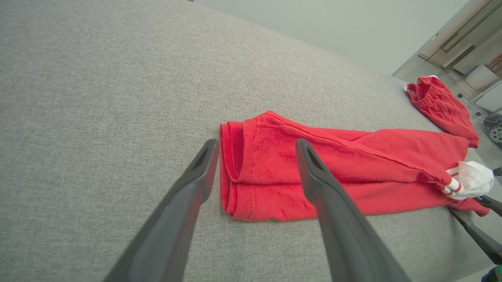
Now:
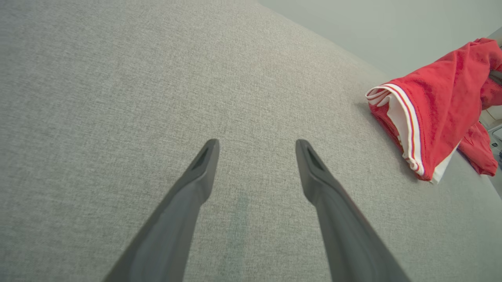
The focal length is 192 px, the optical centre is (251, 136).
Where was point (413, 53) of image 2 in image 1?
[387, 40]
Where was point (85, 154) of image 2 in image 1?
[93, 195]
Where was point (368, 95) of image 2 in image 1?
moved
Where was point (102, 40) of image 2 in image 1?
[90, 82]
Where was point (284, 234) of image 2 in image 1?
[289, 238]
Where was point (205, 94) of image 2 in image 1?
[196, 118]
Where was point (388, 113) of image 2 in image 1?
moved
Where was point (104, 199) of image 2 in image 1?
[117, 235]
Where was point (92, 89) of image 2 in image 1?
[89, 132]
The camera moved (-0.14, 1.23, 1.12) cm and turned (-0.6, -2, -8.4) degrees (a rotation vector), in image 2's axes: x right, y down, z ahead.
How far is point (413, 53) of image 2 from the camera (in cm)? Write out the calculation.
Same point in image 1: (387, 40)
Lens distortion: too large to triangulate
Depth by eye ≈ 69.4 cm
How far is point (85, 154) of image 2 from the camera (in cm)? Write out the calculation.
Same point in image 1: (93, 195)
Lens distortion: too large to triangulate
Depth by eye ≈ 11.9 cm
